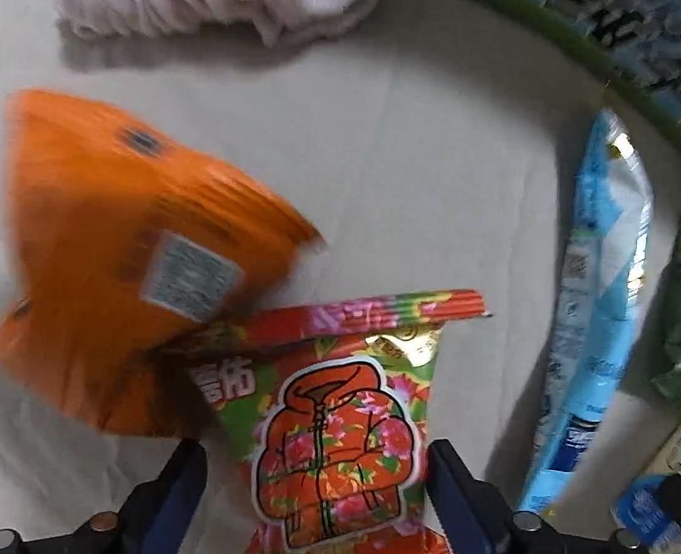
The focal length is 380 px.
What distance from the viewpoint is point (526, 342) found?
0.409 ft

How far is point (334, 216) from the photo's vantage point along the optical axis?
11.1 cm

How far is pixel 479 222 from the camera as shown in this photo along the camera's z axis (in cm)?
11.8

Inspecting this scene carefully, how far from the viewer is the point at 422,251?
0.116 meters

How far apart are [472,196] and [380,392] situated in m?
0.068

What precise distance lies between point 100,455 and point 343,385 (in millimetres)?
88

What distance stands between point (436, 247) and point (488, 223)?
0.069 ft

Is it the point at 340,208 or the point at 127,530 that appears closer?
the point at 127,530

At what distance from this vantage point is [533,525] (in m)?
0.063

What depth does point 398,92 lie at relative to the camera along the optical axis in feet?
0.368

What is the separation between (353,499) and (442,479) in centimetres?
2.7

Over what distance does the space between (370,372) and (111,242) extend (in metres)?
0.074

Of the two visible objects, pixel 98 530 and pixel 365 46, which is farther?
pixel 365 46

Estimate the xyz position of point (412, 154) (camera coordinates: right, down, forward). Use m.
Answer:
(0.022, -0.038, 0.114)

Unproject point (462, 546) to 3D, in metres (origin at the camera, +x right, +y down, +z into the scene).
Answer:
(0.032, 0.064, 0.073)

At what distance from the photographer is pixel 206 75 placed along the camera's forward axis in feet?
0.339

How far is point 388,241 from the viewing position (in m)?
0.114

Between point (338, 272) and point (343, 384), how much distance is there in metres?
0.032

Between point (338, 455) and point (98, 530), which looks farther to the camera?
point (338, 455)

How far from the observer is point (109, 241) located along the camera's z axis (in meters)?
0.066

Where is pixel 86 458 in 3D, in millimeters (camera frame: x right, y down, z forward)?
(-89, 60, 100)
